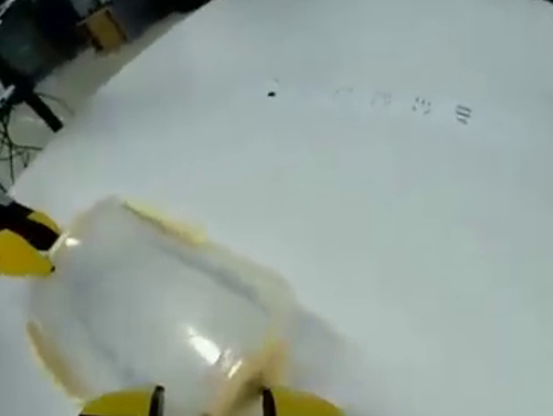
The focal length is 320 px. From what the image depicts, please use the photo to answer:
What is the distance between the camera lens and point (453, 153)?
236 millimetres

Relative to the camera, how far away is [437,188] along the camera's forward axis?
8.69 inches

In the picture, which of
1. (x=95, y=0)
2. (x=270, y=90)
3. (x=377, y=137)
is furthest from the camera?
(x=95, y=0)

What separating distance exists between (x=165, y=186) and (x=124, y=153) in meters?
0.125

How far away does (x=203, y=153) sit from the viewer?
0.324m

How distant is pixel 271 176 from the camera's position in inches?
10.79

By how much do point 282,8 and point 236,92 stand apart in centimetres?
32.7

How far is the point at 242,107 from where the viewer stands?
1.174 ft

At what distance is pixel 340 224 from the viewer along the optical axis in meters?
0.226

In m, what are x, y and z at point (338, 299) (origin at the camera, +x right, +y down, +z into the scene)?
(0.040, 0.055, 0.192)

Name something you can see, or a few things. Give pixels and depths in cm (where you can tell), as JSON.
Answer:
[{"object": "yellow latch", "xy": [226, 410], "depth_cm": 11.0}, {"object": "container", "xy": [157, 319]}]

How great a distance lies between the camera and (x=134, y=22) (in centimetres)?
408.2

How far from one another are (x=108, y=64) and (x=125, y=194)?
13.791ft

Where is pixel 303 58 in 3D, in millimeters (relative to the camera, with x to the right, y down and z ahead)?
(44, -196, 395)

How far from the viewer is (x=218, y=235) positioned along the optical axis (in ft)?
0.820

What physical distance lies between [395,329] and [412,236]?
0.064 meters

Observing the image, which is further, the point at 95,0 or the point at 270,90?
the point at 95,0

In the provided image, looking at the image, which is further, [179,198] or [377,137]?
[179,198]
